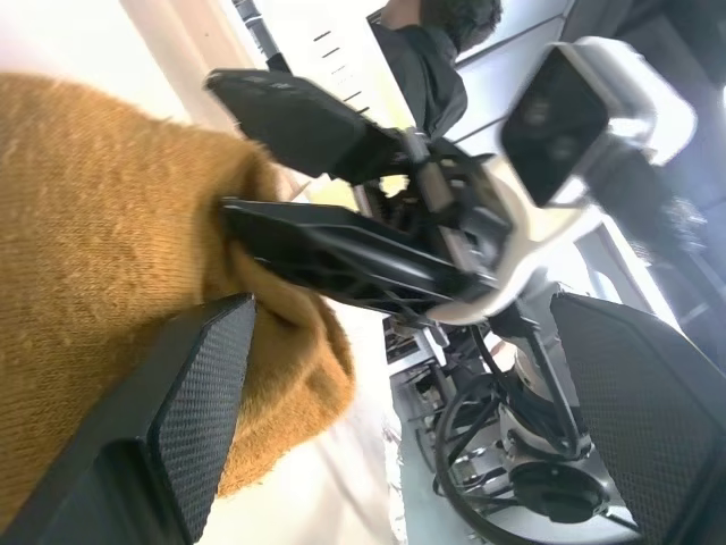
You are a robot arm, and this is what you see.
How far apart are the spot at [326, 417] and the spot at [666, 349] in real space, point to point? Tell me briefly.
They're about 0.086 metres apart.
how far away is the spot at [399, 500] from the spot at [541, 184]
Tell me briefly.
0.180 metres
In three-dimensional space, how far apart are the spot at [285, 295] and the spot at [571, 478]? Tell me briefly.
They're about 0.243 metres apart.
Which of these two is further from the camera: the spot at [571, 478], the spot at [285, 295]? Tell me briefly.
The spot at [571, 478] is deeper.
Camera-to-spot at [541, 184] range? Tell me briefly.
0.140 metres or so.
